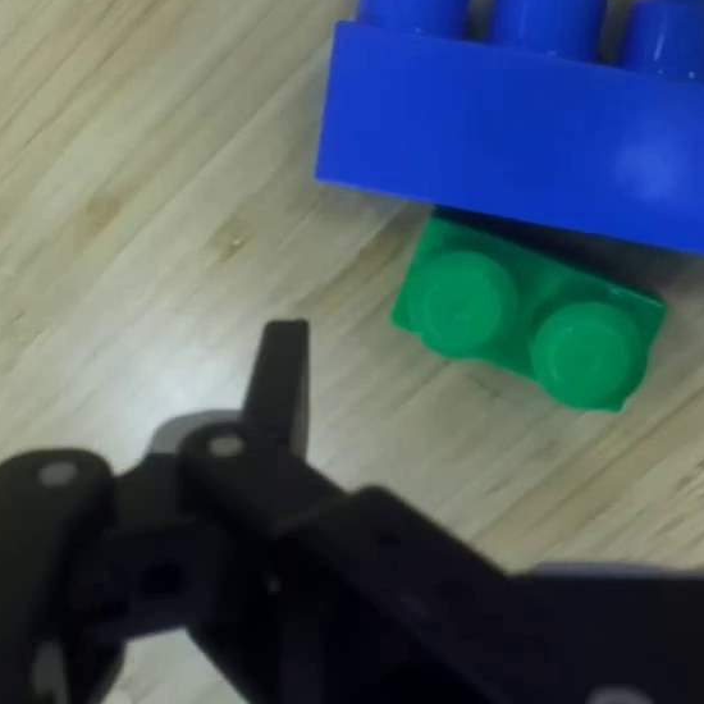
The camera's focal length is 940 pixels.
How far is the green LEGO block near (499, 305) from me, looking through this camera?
209 mm
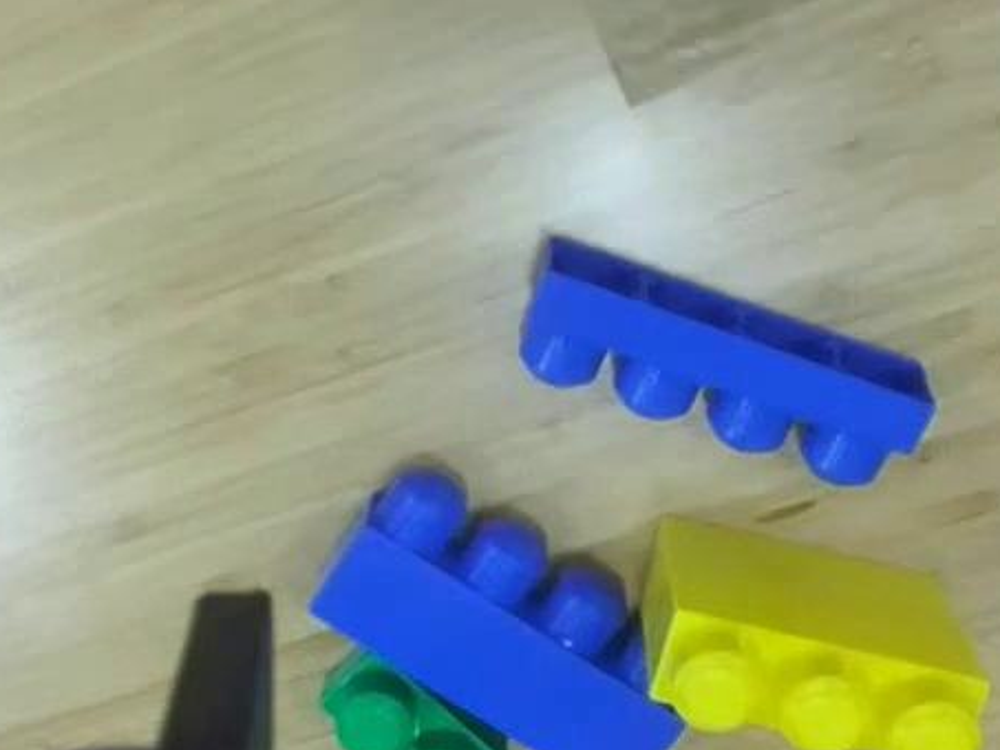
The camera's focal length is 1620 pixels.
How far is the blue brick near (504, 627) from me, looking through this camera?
534 mm
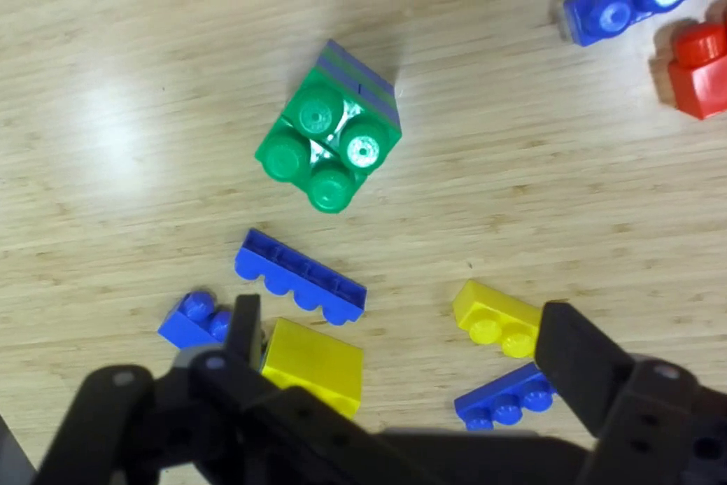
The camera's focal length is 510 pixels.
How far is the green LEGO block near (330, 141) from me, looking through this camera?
291 mm
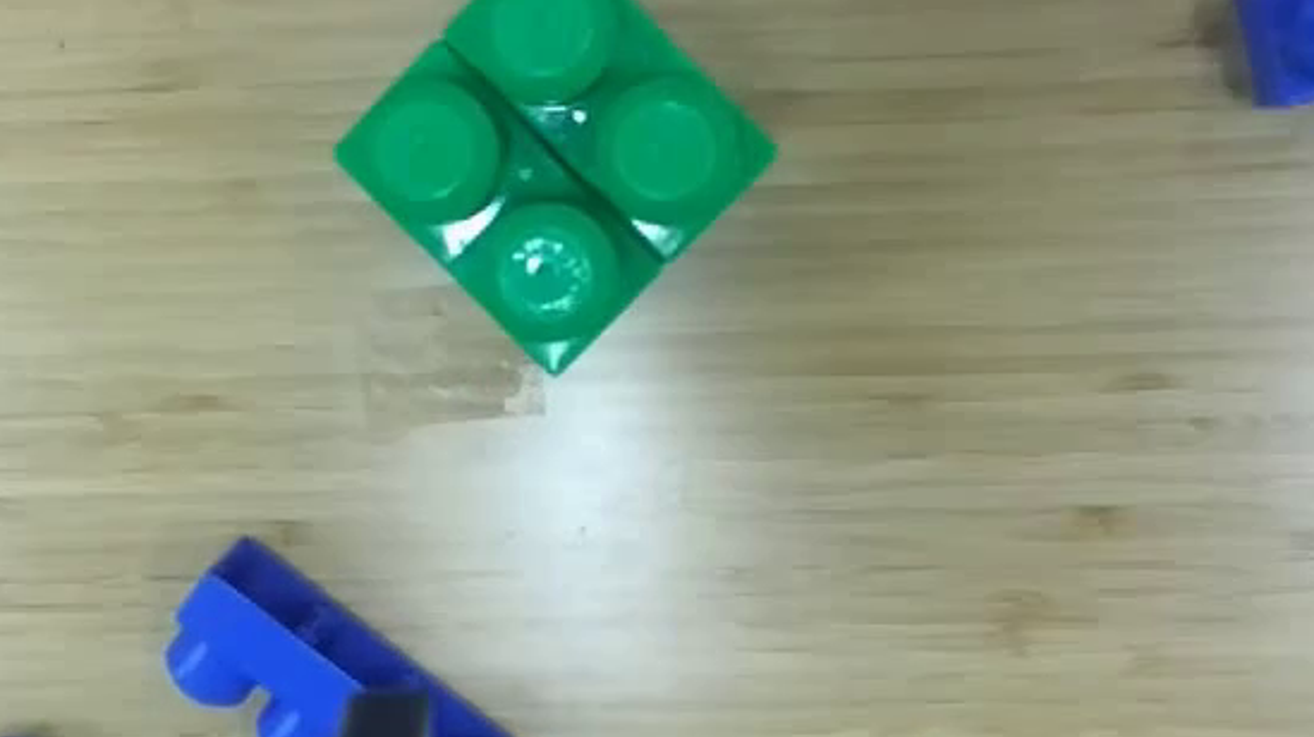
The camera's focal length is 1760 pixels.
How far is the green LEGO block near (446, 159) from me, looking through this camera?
325 mm
